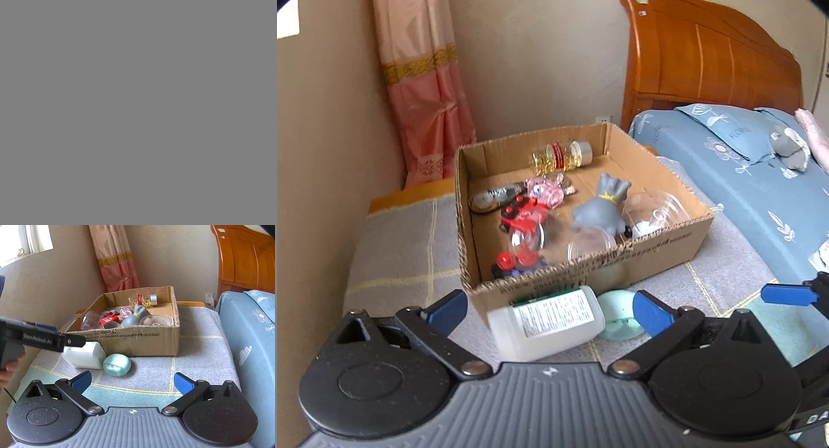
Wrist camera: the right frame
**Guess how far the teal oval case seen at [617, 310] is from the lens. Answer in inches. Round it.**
9

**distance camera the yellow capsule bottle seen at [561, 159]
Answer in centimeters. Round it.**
36

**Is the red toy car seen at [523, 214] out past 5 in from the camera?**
Yep

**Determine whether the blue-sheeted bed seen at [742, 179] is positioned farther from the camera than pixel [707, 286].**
Yep

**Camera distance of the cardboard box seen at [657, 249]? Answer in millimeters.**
226

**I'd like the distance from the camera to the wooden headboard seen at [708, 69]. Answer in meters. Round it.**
0.86

